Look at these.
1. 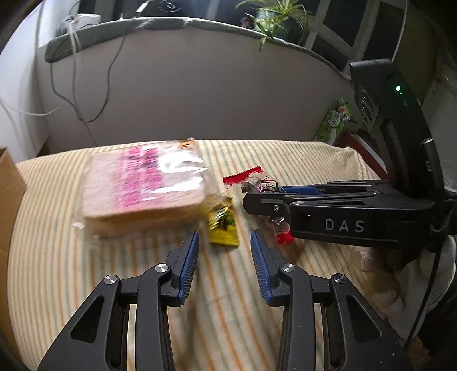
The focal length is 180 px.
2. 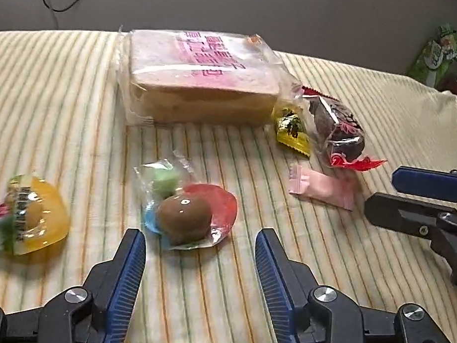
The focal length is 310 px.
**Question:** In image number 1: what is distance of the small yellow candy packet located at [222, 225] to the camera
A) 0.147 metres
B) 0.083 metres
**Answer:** A

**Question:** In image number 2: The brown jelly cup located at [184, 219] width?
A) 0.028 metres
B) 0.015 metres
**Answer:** A

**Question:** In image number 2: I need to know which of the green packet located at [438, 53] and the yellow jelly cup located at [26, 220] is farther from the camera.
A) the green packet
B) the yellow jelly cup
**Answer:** A

